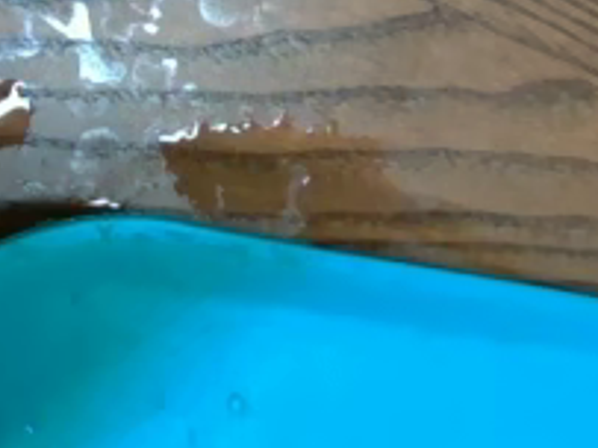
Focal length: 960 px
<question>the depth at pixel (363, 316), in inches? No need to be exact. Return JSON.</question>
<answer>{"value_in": 8}</answer>
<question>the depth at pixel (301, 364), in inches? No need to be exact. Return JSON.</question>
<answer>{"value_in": 8}</answer>
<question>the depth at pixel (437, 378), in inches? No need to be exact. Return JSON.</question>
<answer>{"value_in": 9}</answer>
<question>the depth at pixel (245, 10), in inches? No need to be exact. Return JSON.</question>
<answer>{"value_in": 8}</answer>
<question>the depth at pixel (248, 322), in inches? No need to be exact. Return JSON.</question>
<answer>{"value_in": 8}</answer>
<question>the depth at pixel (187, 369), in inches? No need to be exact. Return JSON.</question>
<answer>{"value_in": 8}</answer>
